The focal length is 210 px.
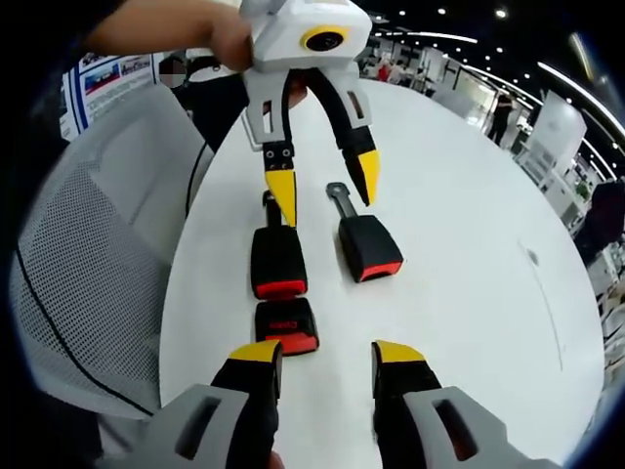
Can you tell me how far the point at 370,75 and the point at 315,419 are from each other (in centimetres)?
539.5

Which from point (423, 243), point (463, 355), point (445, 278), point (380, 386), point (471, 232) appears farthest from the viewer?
point (471, 232)

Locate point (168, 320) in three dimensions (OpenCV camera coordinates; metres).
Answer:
(-0.158, 0.082, 0.165)

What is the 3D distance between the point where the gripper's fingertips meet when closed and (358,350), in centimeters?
6.7

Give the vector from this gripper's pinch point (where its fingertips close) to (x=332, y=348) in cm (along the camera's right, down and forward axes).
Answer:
(0.8, 3.4, 4.6)

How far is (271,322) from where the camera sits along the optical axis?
0.496ft

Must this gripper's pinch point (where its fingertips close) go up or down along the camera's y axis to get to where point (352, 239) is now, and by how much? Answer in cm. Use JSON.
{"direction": "up", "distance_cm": 6.5}

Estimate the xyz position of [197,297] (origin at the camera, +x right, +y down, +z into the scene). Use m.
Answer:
(-0.127, 0.057, 0.186)

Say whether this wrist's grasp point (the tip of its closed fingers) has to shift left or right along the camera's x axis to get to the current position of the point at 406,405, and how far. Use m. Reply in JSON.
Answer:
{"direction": "right", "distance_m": 0.025}

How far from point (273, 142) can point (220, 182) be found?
0.659 feet

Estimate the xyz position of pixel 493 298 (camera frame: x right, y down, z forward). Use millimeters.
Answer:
(243, 77, 206)

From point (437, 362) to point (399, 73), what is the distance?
17.621 ft

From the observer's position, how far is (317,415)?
0.132 metres

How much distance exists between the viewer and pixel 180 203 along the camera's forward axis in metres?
0.267

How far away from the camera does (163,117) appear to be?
8.53 inches

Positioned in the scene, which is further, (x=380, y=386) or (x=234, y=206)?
(x=234, y=206)

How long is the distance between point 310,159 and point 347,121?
0.209 meters

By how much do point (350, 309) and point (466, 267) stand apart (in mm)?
181

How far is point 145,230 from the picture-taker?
0.661 ft

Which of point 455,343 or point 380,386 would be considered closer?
point 380,386

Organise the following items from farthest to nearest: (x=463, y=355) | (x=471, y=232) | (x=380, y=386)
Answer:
(x=471, y=232)
(x=463, y=355)
(x=380, y=386)

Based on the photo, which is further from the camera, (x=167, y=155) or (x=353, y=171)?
(x=167, y=155)

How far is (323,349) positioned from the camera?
17.0 centimetres

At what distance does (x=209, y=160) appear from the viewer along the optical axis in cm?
33.9

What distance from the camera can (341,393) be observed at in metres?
0.146

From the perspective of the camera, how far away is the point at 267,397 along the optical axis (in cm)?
6.2

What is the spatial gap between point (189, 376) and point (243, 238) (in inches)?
6.55
